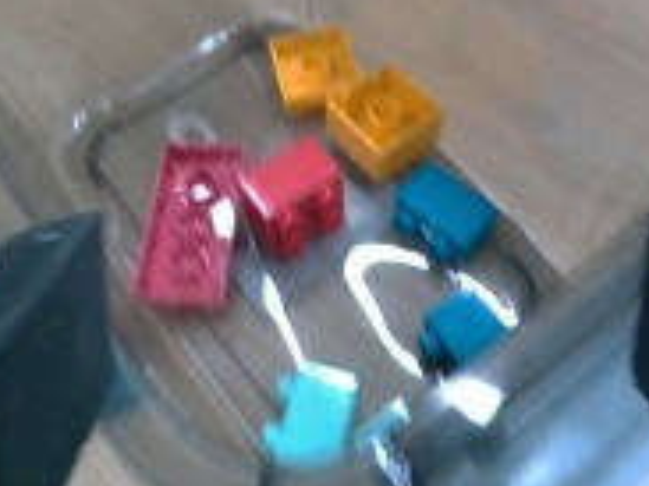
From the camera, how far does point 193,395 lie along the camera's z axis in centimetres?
26.3

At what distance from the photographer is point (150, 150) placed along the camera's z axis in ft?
1.03

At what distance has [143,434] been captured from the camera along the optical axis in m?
0.13

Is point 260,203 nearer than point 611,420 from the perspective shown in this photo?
No

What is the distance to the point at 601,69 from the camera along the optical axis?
0.22m

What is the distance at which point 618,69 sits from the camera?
20.9 cm

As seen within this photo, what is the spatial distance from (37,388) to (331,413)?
167mm

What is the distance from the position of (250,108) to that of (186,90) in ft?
0.10

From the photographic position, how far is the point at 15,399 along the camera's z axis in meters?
0.07

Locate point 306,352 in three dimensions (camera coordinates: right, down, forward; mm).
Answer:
(-6, 38, 268)

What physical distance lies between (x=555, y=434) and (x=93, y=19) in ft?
0.81

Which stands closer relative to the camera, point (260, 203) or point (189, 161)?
point (260, 203)

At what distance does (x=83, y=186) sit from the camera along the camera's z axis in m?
0.31

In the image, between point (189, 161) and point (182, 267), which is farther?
point (189, 161)

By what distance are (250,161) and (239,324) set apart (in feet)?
0.23

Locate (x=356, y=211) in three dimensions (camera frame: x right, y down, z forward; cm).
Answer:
(1.2, -1.2, 29.1)

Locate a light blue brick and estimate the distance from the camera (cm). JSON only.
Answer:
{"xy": [317, 423], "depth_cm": 23.4}

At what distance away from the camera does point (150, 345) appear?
27.3cm
